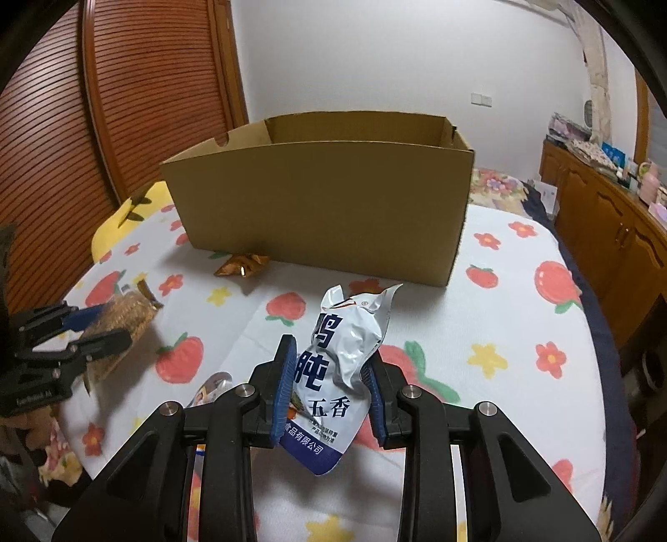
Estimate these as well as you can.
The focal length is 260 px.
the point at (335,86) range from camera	1.574 meters
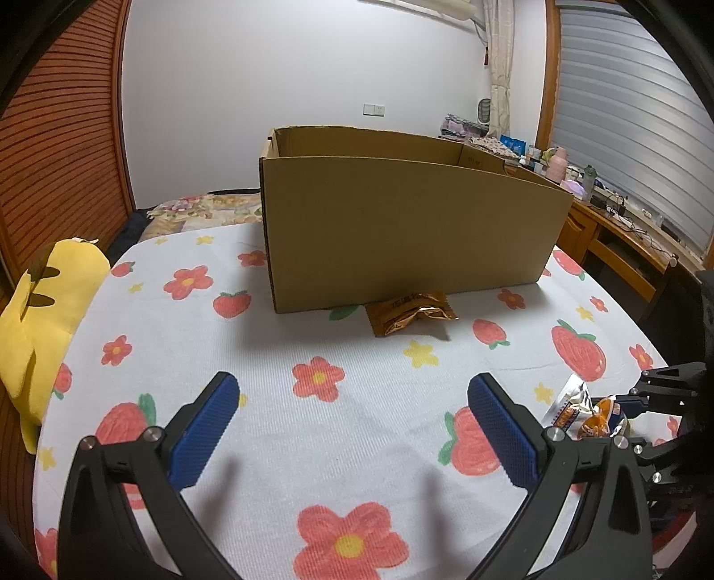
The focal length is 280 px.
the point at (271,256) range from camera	0.176 meters
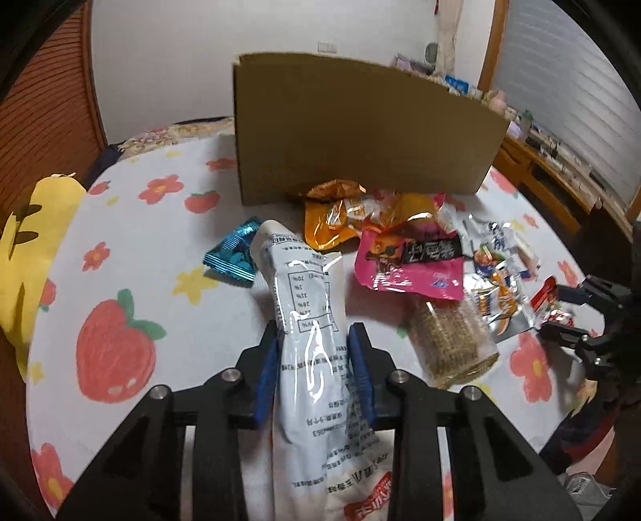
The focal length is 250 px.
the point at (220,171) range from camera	0.238 meters
